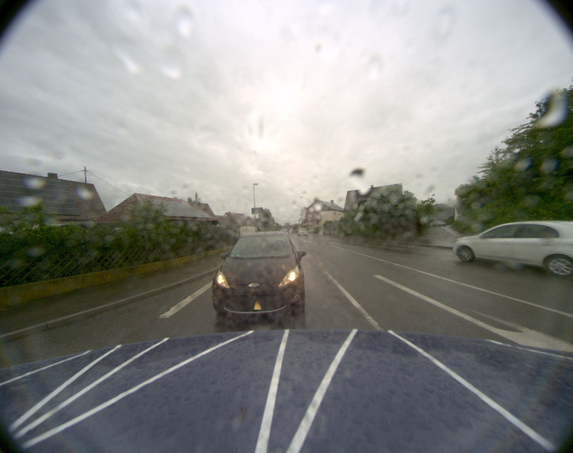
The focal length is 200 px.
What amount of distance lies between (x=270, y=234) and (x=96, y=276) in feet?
126

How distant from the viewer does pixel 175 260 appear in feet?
27.2

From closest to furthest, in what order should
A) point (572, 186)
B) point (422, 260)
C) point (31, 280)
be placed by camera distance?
point (31, 280) → point (422, 260) → point (572, 186)

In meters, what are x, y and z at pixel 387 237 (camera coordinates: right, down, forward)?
(10.41, 0.96, 20.99)

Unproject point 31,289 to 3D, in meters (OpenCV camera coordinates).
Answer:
(-6.05, 1.43, 4.75)

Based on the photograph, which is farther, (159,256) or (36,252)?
(159,256)

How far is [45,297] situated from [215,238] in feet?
26.1

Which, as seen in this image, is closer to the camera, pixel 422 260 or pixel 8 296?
pixel 8 296

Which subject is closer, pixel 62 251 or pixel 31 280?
pixel 31 280

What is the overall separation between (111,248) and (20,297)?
1.96 metres

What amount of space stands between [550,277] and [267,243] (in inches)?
320

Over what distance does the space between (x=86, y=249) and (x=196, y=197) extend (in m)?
41.8

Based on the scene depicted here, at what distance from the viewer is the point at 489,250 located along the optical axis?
271 inches

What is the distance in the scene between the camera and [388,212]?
21.4 metres

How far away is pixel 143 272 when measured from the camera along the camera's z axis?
22.9ft

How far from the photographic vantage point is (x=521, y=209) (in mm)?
13139

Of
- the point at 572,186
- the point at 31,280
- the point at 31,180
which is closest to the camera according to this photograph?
the point at 31,280

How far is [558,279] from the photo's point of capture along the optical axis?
5.54 m

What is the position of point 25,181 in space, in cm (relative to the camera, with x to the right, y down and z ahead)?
(-2650, -476, 2034)

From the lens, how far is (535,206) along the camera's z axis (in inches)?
472

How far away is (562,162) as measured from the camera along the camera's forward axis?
11083mm

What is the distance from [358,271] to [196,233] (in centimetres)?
817

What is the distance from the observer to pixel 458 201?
2498cm
